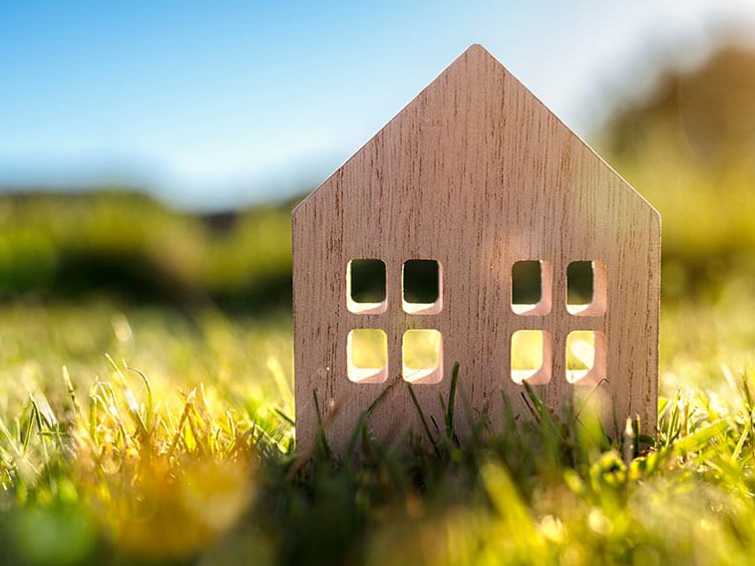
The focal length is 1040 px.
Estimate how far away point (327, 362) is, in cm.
24.4
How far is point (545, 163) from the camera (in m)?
0.24
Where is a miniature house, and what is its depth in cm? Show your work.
Pixel: (477, 266)
Edge pixels: (297, 315), (660, 221)
Size in the image = √((660 - 297)² + (315 - 221)²) = 375 px
Physical size ≈ 8.7 cm
Depth = focal length · physical size / size in the image = 1040 · 8.7 / 375 = 24.1 cm
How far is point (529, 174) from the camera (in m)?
0.24
